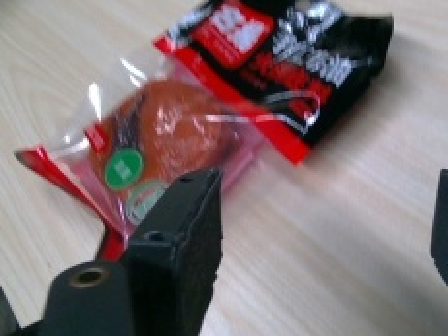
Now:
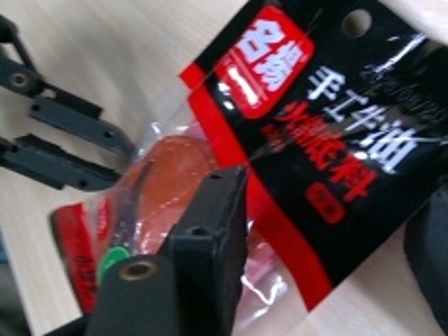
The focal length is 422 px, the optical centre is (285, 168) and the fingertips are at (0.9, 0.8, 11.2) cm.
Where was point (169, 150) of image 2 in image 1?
[159, 89]
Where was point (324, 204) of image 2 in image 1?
[302, 110]
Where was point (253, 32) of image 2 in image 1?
[221, 16]
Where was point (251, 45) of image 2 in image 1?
[222, 24]
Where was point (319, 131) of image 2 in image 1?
[286, 70]
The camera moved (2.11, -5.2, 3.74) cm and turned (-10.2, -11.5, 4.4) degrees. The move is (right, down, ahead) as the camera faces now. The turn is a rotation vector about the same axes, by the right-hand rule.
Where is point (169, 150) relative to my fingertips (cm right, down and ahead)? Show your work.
Same point in image 1: (159, 89)
Lens distortion: small
With the camera's turn undone = (159, 89) rotated by (10.2, 11.5, -4.4) degrees = (235, 20)
Parallax in y = 20 - 150 = -130 px
Pixels from centre = 20 - 168 = -148 px
Depth = (focal length * move down - pixels from centre * move ahead) / parallax = (422 * (-5.2) - (-148) * 3.74) / (-130) = (-2194.4 - (-553.52)) / (-130) = -1640.88 / (-130) = 12.6 cm
Right of the camera = (x - centre x) * depth / focal length = (169 - 285) * 12.6 / 422 = -3.5 cm
Down from the camera = (y - centre y) * depth / focal length = (150 - 168) * 12.6 / 422 = -0.5 cm
Offset = (right, down, depth) - fingertips = (-3.5, -0.5, 12.6) - (0.9, 0.8, 11.2) = (-4.4, -1.3, 1.4) cm
Between the fingers? no
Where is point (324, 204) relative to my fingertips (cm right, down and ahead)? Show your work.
Same point in image 1: (302, 110)
Lens distortion: small
With the camera's turn undone = (302, 110) rotated by (10.2, 11.5, -4.4) degrees = (384, 23)
Parallax in y = 23 - 204 = -181 px
Pixels from centre = 23 - 168 = -145 px
Depth = (focal length * move down - pixels from centre * move ahead) / parallax = (422 * (-5.2) - (-145) * 3.74) / (-181) = (-2194.4 - (-542.3)) / (-181) = -1652.1 / (-181) = 9.1 cm
Right of the camera = (x - centre x) * depth / focal length = (324 - 285) * 9.1 / 422 = 0.8 cm
Down from the camera = (y - centre y) * depth / focal length = (204 - 168) * 9.1 / 422 = 0.8 cm
Offset = (right, down, depth) - fingertips = (0.8, 0.8, 9.1) - (0.9, 0.8, 11.2) = (-0.1, 0.0, -2.1) cm
Between the fingers? yes
